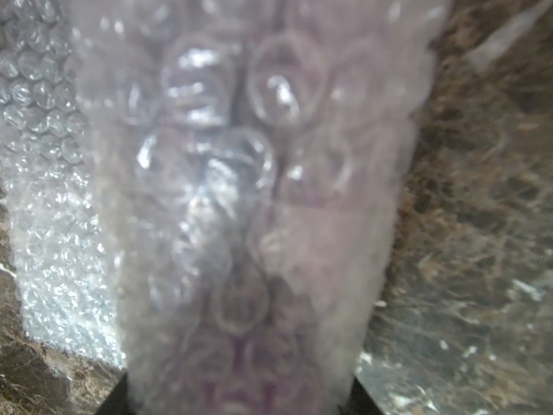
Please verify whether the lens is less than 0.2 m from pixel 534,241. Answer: Yes.
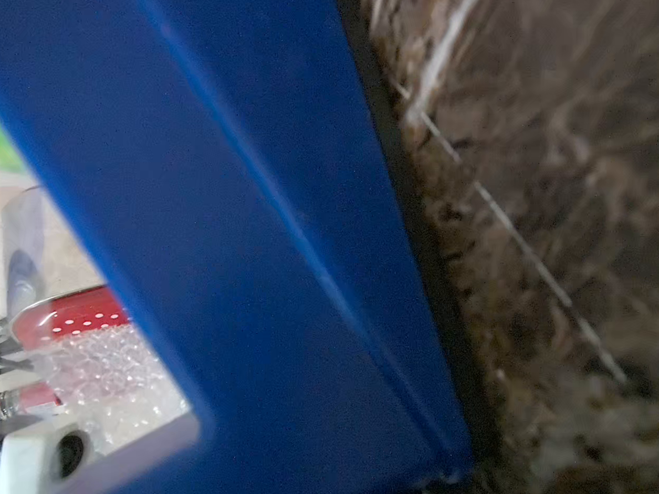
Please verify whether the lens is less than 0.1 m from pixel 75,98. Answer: Yes.
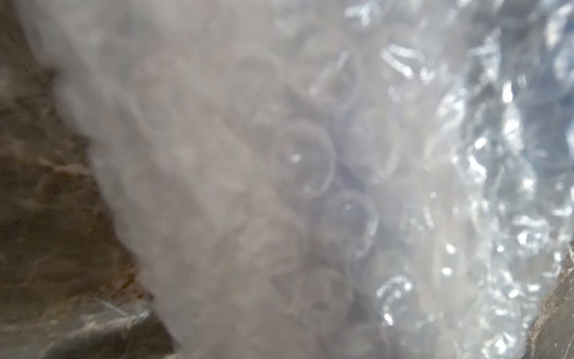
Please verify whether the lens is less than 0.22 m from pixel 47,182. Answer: Yes.
